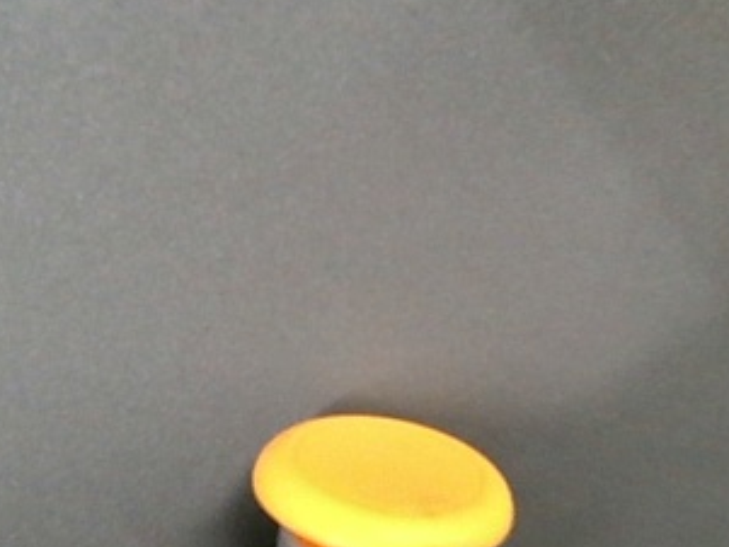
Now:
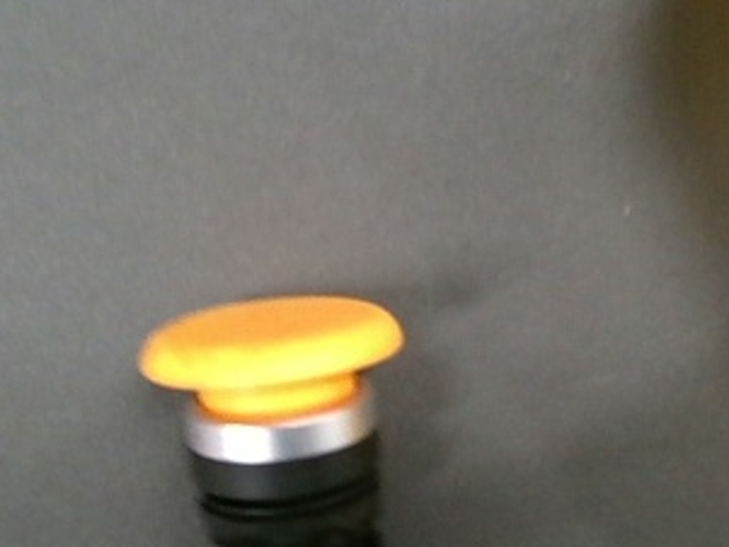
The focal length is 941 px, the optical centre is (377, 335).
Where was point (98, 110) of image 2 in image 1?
out of view
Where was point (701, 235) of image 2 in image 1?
out of view
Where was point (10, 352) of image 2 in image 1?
out of view
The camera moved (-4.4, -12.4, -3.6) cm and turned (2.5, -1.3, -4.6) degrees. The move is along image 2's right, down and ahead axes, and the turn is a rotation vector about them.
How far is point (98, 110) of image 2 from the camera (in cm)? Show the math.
Match in image 1: out of view, so can't triangulate
Estimated depth ≈ 15.2 cm
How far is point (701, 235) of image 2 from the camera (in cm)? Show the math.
Match in image 1: out of view, so can't triangulate
Estimated depth ≈ 15.9 cm
